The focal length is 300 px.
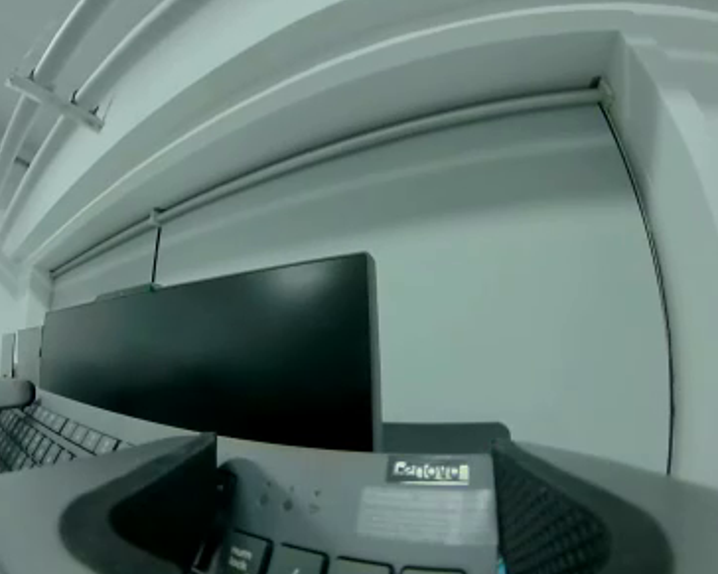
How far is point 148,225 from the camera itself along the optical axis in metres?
1.29

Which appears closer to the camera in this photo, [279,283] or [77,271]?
[279,283]

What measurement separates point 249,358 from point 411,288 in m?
0.64

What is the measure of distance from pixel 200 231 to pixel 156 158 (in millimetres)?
362

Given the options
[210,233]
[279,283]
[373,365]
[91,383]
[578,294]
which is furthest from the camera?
[210,233]

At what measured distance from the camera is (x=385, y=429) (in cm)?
45.8

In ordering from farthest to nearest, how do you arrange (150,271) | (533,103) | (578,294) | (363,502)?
(150,271) > (533,103) > (578,294) > (363,502)

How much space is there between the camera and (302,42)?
2.523 ft

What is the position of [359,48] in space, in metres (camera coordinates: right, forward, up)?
(0.009, 0.769, 0.724)

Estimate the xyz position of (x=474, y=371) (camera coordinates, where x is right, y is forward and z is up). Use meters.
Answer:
(0.288, 0.704, -0.210)

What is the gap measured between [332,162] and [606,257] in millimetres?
850

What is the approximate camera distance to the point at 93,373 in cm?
26.4

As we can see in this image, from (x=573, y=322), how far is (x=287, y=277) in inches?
28.17

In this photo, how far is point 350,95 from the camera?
2.524 ft

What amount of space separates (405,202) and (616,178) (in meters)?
0.59

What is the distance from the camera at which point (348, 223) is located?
901mm

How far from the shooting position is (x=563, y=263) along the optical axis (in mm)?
661

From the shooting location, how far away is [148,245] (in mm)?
1311

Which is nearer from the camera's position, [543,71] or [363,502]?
[363,502]

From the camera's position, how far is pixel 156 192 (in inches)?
44.83

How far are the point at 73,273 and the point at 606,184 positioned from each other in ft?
9.96

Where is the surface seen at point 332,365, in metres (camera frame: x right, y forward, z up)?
(-0.016, 0.177, -0.048)

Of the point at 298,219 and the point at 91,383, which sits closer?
the point at 91,383
